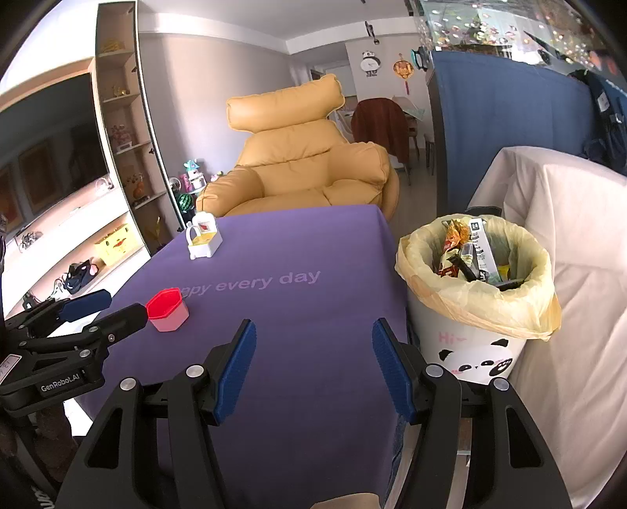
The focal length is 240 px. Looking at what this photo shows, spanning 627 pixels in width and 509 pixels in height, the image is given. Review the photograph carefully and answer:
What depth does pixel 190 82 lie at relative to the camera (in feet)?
6.25

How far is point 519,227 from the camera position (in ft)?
0.95

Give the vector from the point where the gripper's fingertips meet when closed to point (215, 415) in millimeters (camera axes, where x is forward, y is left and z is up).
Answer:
(-70, 31, -9)

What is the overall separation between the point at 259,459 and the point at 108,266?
199.1cm

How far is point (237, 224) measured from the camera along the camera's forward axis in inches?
23.63

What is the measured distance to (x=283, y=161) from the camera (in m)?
1.14

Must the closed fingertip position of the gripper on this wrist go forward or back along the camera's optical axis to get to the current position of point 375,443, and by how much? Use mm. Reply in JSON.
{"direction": "forward", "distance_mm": 21}

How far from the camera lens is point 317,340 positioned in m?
0.26

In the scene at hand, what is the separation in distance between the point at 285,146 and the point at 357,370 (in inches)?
45.88

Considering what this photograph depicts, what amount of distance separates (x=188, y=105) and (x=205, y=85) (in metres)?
0.42

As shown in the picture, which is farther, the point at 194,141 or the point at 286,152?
the point at 194,141

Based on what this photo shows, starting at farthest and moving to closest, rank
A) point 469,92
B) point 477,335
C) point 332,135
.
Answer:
point 332,135
point 469,92
point 477,335

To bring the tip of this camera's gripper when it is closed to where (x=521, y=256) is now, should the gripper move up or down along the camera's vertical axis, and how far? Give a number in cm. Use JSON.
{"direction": "up", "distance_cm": 4.8}

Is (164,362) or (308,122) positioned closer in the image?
(164,362)

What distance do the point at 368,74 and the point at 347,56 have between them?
81.4 centimetres

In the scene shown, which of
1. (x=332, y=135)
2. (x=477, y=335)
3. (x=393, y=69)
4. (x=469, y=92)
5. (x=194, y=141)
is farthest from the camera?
(x=393, y=69)

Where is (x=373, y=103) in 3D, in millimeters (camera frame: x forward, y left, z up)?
(1777, -535, 1429)

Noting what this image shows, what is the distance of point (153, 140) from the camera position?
1487 millimetres

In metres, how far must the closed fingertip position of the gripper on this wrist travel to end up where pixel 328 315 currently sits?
0.16

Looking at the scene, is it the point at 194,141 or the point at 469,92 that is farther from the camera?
the point at 194,141

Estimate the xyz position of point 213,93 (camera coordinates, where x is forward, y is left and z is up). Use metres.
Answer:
(2.238, 1.222, 2.080)

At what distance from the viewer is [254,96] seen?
1088mm

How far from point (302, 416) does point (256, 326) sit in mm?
136

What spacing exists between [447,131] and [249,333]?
26.42 inches

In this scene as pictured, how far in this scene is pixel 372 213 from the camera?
1.714 feet

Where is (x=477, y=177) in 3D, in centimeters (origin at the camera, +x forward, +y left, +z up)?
(53.3, -45.4, 24.0)

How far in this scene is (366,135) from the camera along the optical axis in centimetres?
195.0
